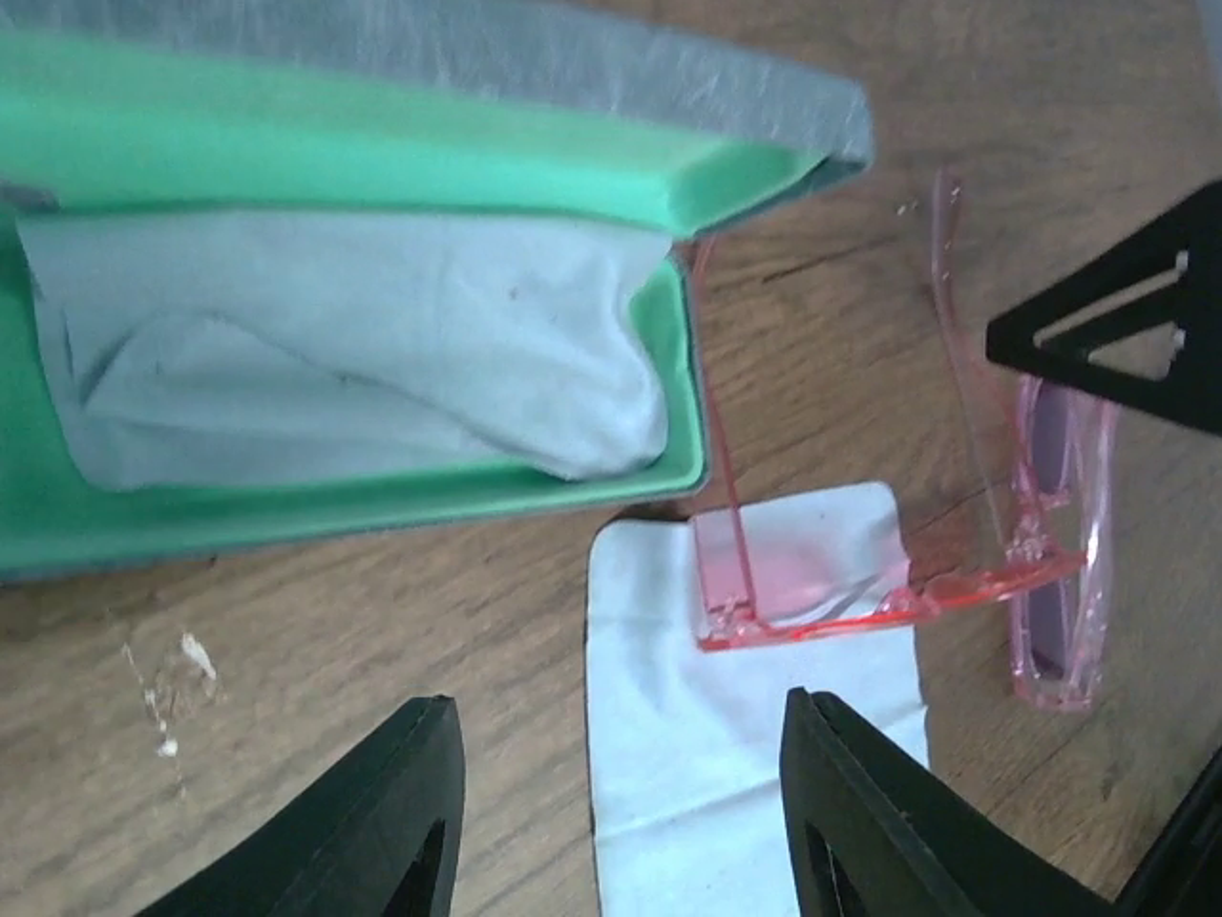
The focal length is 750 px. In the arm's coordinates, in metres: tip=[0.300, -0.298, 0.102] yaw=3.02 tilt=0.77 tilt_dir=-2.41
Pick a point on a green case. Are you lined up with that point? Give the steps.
Green case: pixel (468, 65)
Spot straight below the gripper: (408, 657)
Error right in the image ≈ -0.020 m (measured in the arm's xy plane; from this camera angle, the point appears right of the landing spot)
Error up in the image ≈ 0.089 m
Image right, in the arm's axes = (cos(yaw), sin(yaw)) = (cos(3.02), sin(3.02)) = (-0.993, 0.121)
Image up, in the arm's axes = (-sin(yaw), cos(yaw)) = (-0.121, -0.993)
Move = error right × image right + error up × image up = -0.020 × (-0.993, 0.121) + 0.089 × (-0.121, -0.993) = (0.009, -0.091) m
New position = tip + move = (0.300, -0.298) + (0.009, -0.091) = (0.309, -0.389) m
Length of the move = √(0.009² + (-0.091)²) = 0.091 m
Lined up (within 0.02 m)? 0.091 ≥ 0.02, so no
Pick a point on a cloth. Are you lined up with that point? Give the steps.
Cloth: pixel (231, 348)
Spot straight below the gripper: (408, 657)
Error right in the image ≈ -0.041 m
Error up in the image ≈ 0.065 m
Image right, in the arm's axes = (cos(yaw), sin(yaw)) = (cos(3.02), sin(3.02)) = (-0.993, 0.121)
Image up, in the arm's axes = (-sin(yaw), cos(yaw)) = (-0.121, -0.993)
Move = error right × image right + error up × image up = -0.041 × (-0.993, 0.121) + 0.065 × (-0.121, -0.993) = (0.033, -0.070) m
New position = tip + move = (0.300, -0.298) + (0.033, -0.070) = (0.333, -0.368) m
Length of the move = √(0.033² + (-0.070)²) = 0.077 m
Lined up (within 0.02 m)? 0.077 ≥ 0.02, so no
